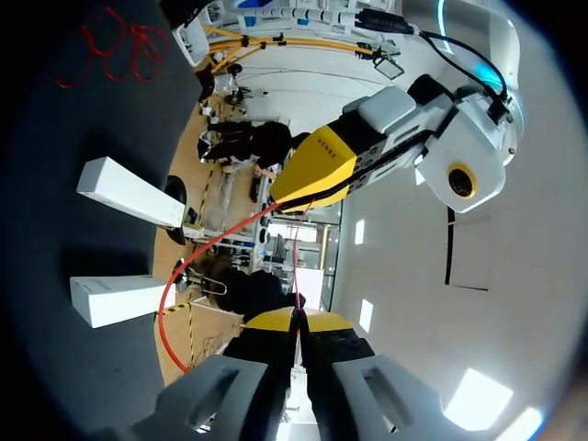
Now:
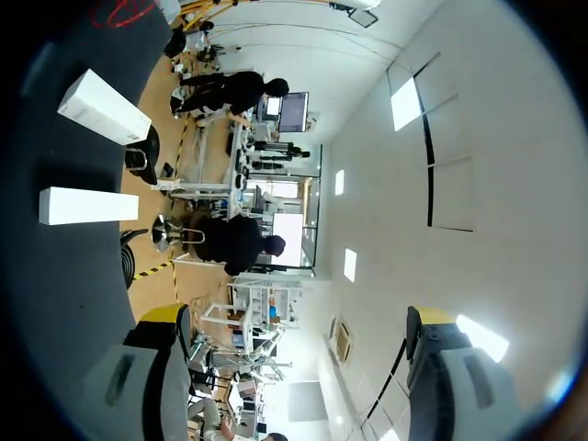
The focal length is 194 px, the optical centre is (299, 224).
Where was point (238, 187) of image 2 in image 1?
[262, 242]
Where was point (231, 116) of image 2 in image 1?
[257, 168]
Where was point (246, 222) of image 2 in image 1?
[269, 279]
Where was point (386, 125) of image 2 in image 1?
[408, 178]
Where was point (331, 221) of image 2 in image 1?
[349, 270]
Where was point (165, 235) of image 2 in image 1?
[185, 279]
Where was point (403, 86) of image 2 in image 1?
hidden
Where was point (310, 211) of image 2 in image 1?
[328, 257]
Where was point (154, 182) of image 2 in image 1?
[182, 241]
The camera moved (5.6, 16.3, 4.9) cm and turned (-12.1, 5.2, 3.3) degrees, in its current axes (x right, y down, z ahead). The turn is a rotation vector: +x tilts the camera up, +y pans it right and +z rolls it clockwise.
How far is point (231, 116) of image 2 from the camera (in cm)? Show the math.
Match in image 1: (257, 168)
Lens distortion: too large to triangulate
Estimated depth: about 154.2 cm
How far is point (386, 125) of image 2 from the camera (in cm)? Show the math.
Match in image 1: (408, 178)
Lens distortion: too large to triangulate
Estimated depth: about 238.8 cm
